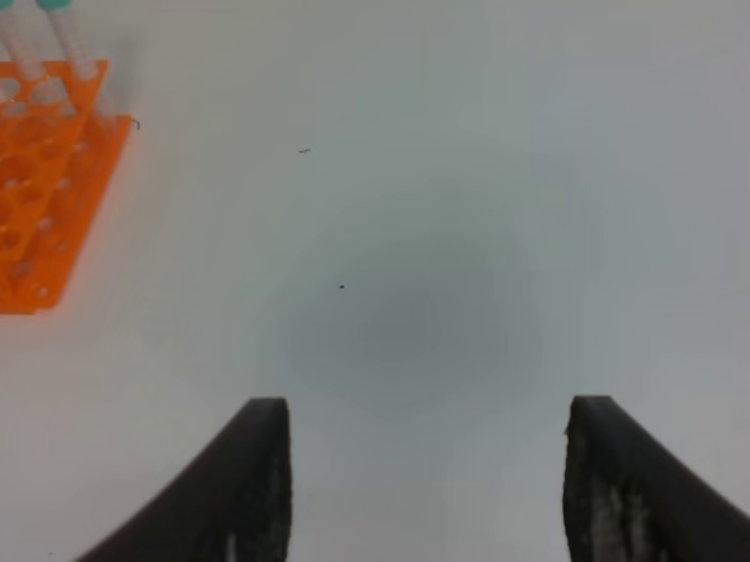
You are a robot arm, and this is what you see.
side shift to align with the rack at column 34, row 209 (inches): left by 7.7
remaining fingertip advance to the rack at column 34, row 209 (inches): 12.8
